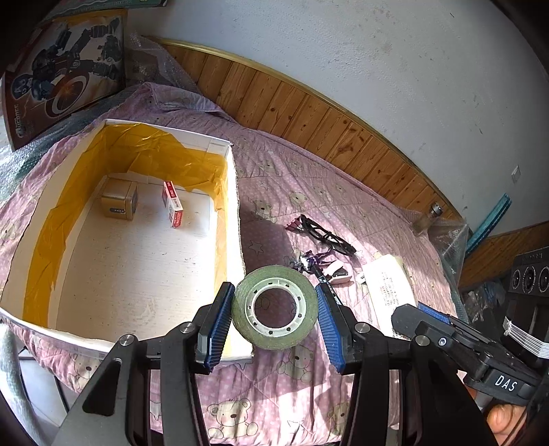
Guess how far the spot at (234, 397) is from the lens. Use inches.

Approx. 7.6 in

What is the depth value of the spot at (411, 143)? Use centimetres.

Approx. 65.3 cm

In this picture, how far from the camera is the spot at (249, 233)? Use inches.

Approx. 15.2 in

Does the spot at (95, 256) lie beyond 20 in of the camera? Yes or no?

No

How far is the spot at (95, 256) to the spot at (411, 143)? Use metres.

Approx. 0.986 m

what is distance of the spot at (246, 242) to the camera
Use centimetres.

Approx. 36.7 cm

